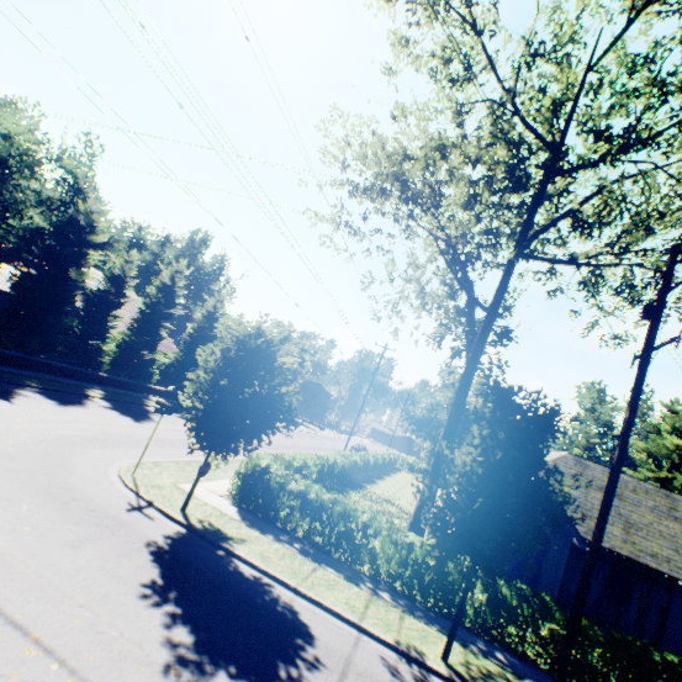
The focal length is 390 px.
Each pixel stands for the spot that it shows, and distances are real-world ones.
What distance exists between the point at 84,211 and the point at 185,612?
2409 centimetres

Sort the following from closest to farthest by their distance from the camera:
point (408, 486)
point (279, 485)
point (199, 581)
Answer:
point (199, 581) < point (279, 485) < point (408, 486)

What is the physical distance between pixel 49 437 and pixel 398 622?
496 inches

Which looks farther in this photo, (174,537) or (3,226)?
(3,226)

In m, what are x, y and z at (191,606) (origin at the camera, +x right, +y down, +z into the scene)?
(-2.90, 5.18, 7.77)

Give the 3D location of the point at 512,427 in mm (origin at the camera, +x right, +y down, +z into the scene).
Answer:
(4235, 2135, 9630)

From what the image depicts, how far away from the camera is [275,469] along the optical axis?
15.1 m

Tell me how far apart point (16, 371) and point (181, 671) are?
68.6 ft

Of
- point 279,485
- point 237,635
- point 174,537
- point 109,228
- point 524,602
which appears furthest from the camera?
point 109,228

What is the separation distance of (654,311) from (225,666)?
12.5 meters

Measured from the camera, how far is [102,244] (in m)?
30.0

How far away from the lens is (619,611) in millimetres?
18874

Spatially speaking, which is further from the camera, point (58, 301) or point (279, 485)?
point (58, 301)

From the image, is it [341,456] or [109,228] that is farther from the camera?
[109,228]

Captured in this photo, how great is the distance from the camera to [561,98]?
13102 mm

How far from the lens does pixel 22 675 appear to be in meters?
5.05

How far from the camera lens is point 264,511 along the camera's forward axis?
1378 centimetres

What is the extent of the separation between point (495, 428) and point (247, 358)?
7.40 meters

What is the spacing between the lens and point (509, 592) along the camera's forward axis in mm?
11702

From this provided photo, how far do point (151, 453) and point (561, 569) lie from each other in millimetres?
19829

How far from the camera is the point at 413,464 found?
66695mm

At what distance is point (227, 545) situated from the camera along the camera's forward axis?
1076 centimetres

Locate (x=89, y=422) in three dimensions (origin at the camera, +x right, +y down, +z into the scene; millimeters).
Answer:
(-10939, 3565, 17447)
